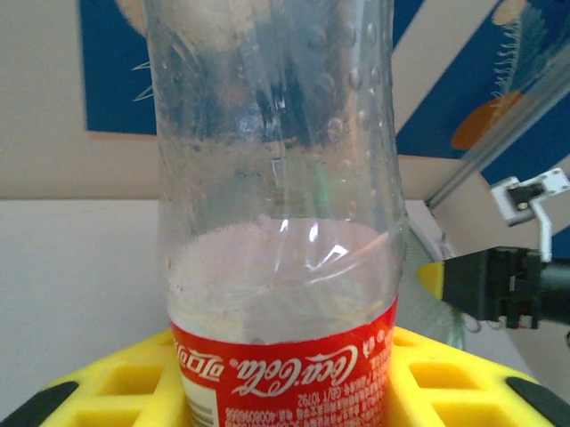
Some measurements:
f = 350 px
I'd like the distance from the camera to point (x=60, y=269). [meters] 0.482 meters.
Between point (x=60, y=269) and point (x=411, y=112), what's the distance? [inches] 24.9 inches.
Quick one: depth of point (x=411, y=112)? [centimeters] 65.2 centimeters.
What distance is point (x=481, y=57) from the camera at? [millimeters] 593 millimeters.
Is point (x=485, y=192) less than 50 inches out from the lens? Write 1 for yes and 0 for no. 1
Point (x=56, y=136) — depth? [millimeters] 474 millimeters.
